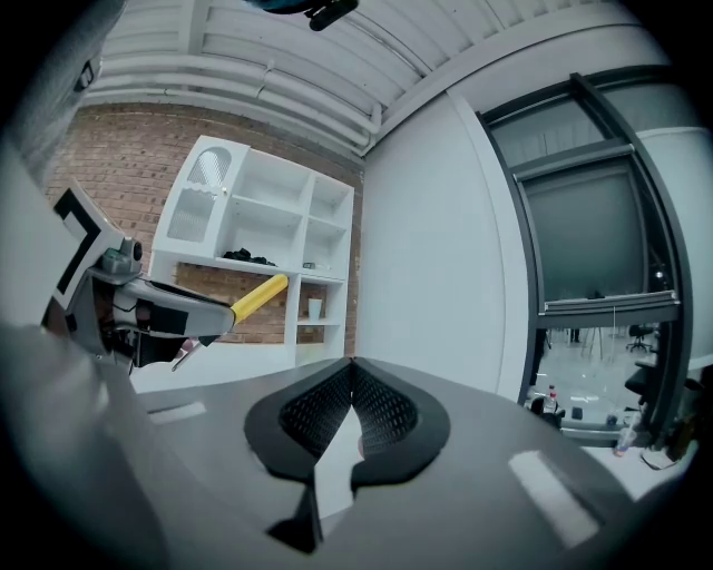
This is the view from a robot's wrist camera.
how much further is pixel (492, 164) than pixel (235, 307) from the cam
Report lengths in inches. Use a full sentence.
Compared with pixel (235, 307), pixel (492, 164) is farther from the lens by 18.4 inches.
how much further is pixel (430, 140) than pixel (431, 371) from the cam
Report lengths in inches. Use a full sentence.
Compared with pixel (431, 371), pixel (430, 140) is farther from the lens by 5.0 inches.
Range to pixel (373, 247)? Report lengths in inches. Use a full sentence.
Pixel (373, 247) lies at roughly 52.5 inches from the camera.
Find the real distance, not the image one, between pixel (399, 308) and pixel (235, 307). Report lengths in inches. Use a full sentence.
Taking depth into account, pixel (399, 308) and pixel (235, 307) are 39.4 inches apart.
Now find how far pixel (373, 247) is from pixel (431, 371). Report lengths in inches. Use a full sentence.
Taking depth into account, pixel (431, 371) and pixel (373, 247) are 37.9 inches apart.
I want to know how far pixel (289, 154) is from the camera. Report lengths in inches. Use a full sentence.
From the lens, pixel (289, 154) is about 46.0 inches away.
